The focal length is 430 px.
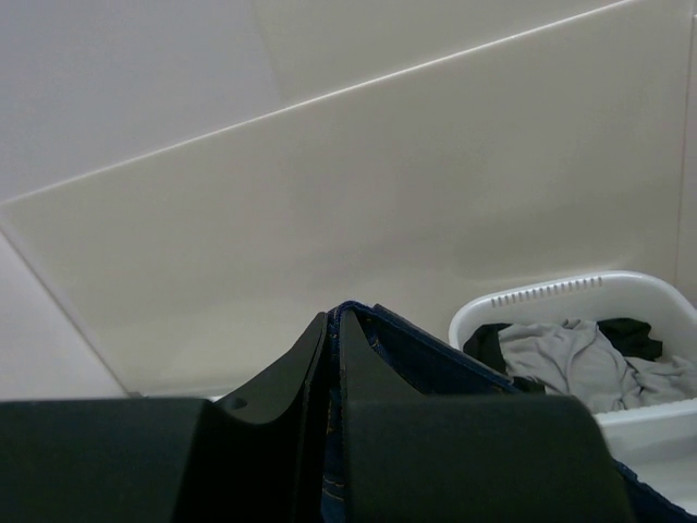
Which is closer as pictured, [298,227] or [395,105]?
[395,105]

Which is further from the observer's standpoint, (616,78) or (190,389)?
(190,389)

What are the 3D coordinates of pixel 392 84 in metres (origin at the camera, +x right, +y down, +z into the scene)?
(0.061, -0.259, 0.612)

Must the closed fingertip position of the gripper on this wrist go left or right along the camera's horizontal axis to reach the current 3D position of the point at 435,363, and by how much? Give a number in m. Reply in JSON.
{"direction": "right", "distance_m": 0.035}

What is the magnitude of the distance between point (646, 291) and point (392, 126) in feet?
1.58

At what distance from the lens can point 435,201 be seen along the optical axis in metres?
0.70

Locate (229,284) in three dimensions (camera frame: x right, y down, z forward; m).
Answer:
(-0.241, 0.039, 0.855)

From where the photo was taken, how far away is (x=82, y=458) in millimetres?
31

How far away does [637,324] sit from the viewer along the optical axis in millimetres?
704

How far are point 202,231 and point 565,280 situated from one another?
0.65 meters

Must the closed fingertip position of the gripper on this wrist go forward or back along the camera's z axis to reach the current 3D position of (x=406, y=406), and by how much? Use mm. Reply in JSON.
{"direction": "back", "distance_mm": 116}

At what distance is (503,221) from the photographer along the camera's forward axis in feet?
2.29

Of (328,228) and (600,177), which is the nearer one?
(600,177)

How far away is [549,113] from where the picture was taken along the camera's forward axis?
602mm

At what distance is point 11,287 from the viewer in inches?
34.66

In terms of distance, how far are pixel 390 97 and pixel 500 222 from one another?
0.878ft

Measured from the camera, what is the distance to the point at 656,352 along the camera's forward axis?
2.199 ft

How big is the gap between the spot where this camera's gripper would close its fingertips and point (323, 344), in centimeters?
3.9

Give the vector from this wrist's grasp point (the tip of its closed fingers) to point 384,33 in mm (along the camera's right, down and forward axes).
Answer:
(53, -338, 436)

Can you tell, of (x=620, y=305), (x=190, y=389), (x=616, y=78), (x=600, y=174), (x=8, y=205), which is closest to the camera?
(x=616, y=78)

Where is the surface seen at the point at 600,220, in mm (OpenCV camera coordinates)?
(397, -71, 674)

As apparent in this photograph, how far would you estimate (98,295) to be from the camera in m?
0.93

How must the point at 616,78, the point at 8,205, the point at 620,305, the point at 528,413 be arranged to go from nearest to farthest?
the point at 528,413, the point at 616,78, the point at 620,305, the point at 8,205

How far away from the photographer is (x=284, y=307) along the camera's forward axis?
34.00 inches

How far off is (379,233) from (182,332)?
0.52 metres

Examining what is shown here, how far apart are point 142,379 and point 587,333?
1.01 metres

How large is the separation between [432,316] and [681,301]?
0.39 m
